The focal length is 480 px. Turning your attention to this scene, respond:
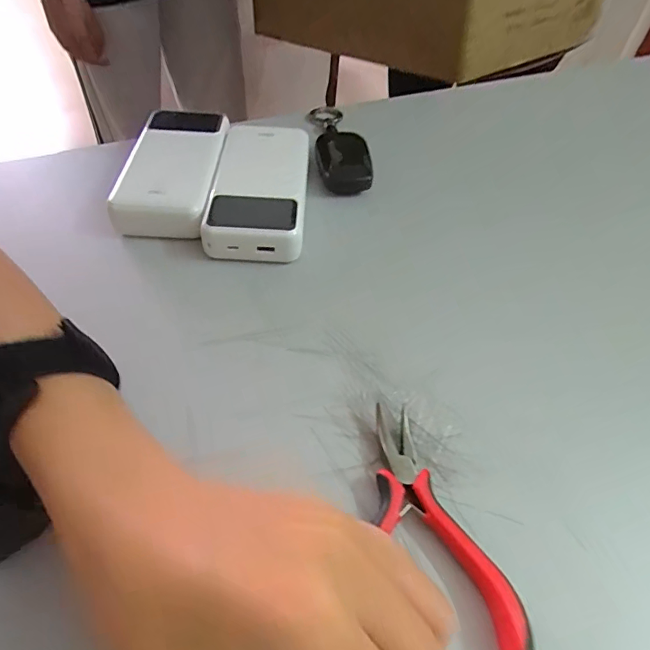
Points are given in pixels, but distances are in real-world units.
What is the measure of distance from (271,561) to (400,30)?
2.178 feet

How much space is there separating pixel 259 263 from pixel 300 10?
0.508 metres

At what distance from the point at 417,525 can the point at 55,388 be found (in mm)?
167

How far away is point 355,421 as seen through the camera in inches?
10.28

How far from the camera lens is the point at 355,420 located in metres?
0.261

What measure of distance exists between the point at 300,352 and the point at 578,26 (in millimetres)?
649

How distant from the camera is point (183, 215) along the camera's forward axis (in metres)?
0.320

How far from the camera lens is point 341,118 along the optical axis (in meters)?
0.459

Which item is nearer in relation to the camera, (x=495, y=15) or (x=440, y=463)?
(x=440, y=463)

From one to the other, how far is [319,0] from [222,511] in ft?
2.184

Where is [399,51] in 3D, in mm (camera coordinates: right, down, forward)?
(98, -365, 640)

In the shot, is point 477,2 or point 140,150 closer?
point 140,150

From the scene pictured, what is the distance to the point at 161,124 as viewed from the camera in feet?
1.251

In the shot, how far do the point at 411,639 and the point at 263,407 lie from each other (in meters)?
0.139

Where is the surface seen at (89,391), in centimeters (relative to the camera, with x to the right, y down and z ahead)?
(-9.4, 2.7, 18.6)

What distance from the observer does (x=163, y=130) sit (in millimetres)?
381

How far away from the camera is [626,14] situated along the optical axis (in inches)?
63.20

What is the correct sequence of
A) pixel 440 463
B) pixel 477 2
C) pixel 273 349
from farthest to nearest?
pixel 477 2 → pixel 273 349 → pixel 440 463

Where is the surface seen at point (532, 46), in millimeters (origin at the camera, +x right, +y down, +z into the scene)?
(245, -331, 580)

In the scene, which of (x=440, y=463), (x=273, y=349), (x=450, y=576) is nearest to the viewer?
(x=450, y=576)

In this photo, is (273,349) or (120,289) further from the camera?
(120,289)

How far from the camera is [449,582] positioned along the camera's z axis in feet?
0.701

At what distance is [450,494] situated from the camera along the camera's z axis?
0.783 ft
